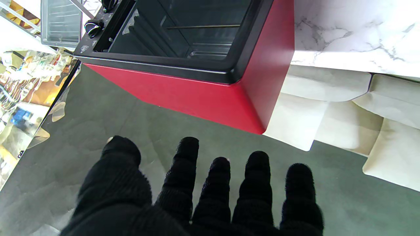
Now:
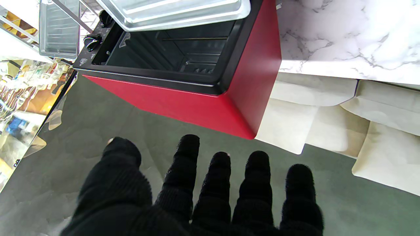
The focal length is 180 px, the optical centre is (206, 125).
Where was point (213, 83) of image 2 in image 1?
[226, 70]
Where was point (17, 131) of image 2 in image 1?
[21, 122]
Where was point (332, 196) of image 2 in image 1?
[341, 195]
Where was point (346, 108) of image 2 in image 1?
[359, 104]
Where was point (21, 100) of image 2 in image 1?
[25, 91]
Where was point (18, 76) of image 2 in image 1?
[22, 67]
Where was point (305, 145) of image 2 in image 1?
[314, 141]
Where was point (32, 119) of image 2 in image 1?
[36, 111]
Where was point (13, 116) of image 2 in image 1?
[17, 107]
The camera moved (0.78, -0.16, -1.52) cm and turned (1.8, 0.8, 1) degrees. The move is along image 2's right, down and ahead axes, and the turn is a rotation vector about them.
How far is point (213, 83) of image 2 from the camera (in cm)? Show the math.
Same point in image 1: (226, 70)
Lens distortion: small
Corrected for the turn = (226, 70) rotated by (-1.8, -0.8, -1) degrees = (222, 76)
Shift in x = 222 - 213 = 9 px, too small to triangulate
Depth ≈ 18.4 cm
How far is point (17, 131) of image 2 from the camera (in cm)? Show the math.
Same point in image 1: (21, 122)
Lens distortion: small
Corrected for the turn = (21, 122) rotated by (-1.8, -0.8, -1) degrees = (16, 131)
Shift in x = 16 - 17 = -1 px, too small to triangulate
Depth ≈ 145.8 cm
